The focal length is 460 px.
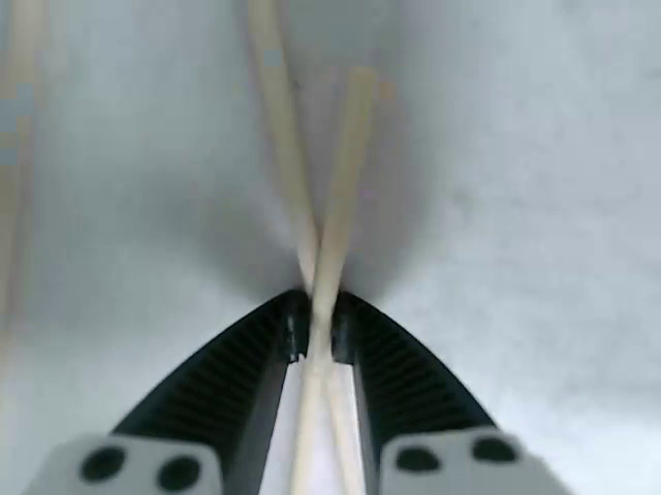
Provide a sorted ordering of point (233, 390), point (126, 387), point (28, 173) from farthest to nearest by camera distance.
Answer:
point (126, 387), point (28, 173), point (233, 390)

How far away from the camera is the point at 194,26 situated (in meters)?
0.10

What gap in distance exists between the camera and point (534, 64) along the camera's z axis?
103 mm

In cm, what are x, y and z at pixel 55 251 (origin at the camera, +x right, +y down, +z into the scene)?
(-7.6, 0.1, 12.6)

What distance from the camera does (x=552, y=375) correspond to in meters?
0.14

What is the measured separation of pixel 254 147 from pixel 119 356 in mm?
76

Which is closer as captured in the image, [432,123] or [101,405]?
[432,123]

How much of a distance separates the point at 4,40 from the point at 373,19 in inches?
3.27

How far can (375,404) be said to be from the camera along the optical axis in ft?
0.30

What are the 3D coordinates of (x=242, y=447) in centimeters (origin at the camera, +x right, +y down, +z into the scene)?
(-1.8, 3.6, 8.4)

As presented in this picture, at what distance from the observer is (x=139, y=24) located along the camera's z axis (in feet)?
0.34

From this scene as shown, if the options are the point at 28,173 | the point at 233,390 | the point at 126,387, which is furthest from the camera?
the point at 126,387

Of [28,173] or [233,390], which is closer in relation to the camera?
[233,390]

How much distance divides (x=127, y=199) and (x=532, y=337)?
0.378 ft

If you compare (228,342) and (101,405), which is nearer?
(228,342)

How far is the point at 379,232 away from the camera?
0.12 m

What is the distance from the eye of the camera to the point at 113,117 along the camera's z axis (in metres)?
0.11

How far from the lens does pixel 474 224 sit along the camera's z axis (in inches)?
4.66

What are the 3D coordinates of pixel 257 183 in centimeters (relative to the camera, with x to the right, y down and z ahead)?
(-2.1, -1.7, 11.9)

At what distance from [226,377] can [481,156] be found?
77 millimetres

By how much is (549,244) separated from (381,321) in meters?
0.05

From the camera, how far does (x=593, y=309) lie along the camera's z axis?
12.7 cm

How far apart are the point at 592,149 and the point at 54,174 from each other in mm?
132
